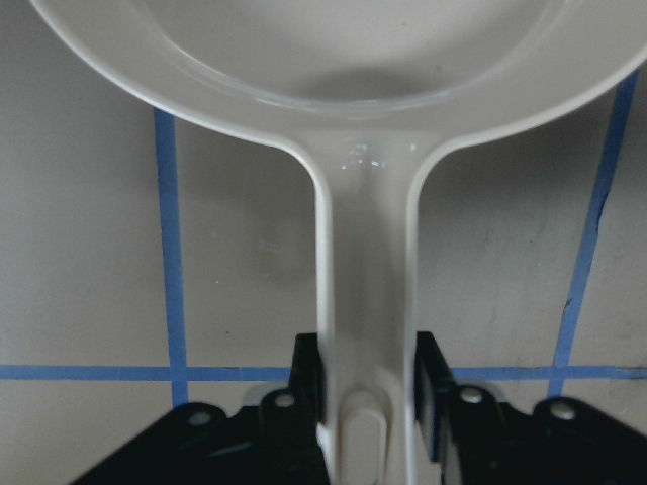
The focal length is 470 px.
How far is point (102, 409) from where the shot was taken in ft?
0.940

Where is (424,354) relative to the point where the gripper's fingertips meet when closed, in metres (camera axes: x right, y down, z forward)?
(0.016, -0.005, -0.020)

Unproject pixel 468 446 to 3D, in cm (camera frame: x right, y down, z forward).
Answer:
(2.5, 3.8, 8.6)

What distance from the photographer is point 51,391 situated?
0.280m

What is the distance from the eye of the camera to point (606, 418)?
0.101 m

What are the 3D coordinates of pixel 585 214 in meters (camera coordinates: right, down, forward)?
(0.145, -0.015, 0.269)

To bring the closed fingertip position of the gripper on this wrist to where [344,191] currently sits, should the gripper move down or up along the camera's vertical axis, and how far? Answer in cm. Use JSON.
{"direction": "up", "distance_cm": 5.4}

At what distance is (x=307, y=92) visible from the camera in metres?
0.195

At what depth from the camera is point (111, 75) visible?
0.141m

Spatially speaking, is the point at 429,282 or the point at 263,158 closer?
the point at 263,158

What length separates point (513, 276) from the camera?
278 mm

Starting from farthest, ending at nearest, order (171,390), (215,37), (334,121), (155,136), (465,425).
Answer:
1. (171,390)
2. (155,136)
3. (215,37)
4. (334,121)
5. (465,425)

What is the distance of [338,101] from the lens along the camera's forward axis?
19.5 cm

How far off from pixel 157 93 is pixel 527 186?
19.9cm

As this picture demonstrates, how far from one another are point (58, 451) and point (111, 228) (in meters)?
0.154

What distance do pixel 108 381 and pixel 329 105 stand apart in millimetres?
211

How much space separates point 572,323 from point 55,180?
1.004ft

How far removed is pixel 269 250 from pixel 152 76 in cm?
12.4

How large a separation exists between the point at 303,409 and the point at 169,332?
18.9 cm

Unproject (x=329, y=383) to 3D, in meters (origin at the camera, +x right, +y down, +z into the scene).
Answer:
(-0.001, 0.043, 0.142)

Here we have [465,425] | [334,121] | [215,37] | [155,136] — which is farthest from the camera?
[155,136]

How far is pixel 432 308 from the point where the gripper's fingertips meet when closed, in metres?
0.131

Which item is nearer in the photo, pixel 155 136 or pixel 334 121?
pixel 334 121

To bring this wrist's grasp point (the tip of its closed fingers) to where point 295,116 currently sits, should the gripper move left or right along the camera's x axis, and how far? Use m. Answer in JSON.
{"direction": "left", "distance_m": 0.024}

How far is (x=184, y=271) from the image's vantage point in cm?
26.2

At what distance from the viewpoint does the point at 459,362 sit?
0.967 ft

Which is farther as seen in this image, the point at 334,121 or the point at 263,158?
the point at 263,158
